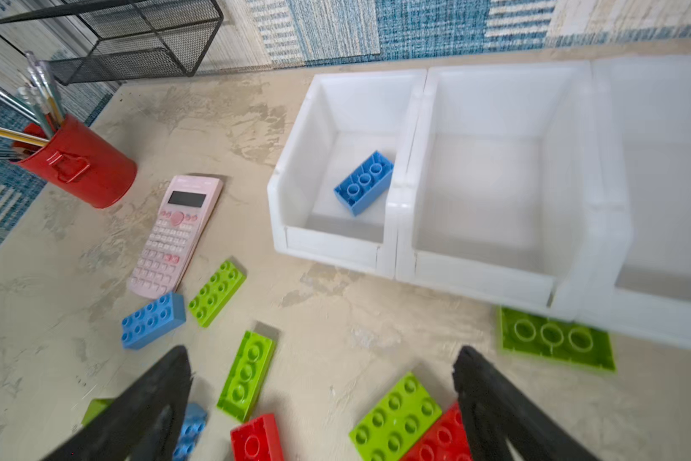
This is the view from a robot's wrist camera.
1. I'm curious, which is larger in real life, the pink calculator or the green lego at [548, 338]?
A) the pink calculator
B) the green lego
A
2. To get to the green brick at [405, 414], must the pink calculator move right or left in the picture?
A) left
B) right
B
3. right or left: where does the pink calculator have to go to get to the green lego at [548, 338]?
A) right
B) left
A
4. Taking the blue brick at [163, 315] as reference, does the green brick at [405, 414] lie to the right or left of it in the picture?
A) left
B) right
B
5. Check this for me: is the blue brick at [163, 315] wider than 0.02 metres?
A) Yes
B) No
A
6. Okay, so there's the blue brick at [163, 315]. Is the green lego at [548, 338] farther from the camera than that, or closer?
A) closer
B) farther
A
7. Seen from the camera, does the green brick at [405, 414] have to move closer or farther to get over to the pink calculator?
A) farther
B) closer
A
